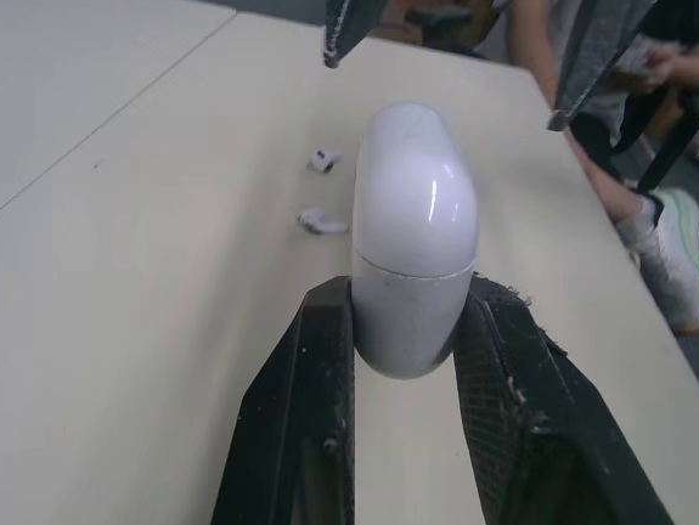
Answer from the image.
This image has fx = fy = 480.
Question: Let me know the depth of the point at <512, 458>. In cm, please. No need to be exact.
Answer: ~6 centimeters

Question: Let me know the depth of the point at <198, 445>. In cm, please. No need to be exact.
Answer: ~19 centimeters

Question: Let me know the depth of the point at <253, 244>. In cm, please. No need to be exact.
Answer: ~27 centimeters

Question: Let me know the depth of the point at <359, 289>. In cm, please. No need to be exact.
Answer: ~8 centimeters

Question: Let me know the depth of the point at <127, 97>. In cm, please. No need to be exact.
Answer: ~39 centimeters

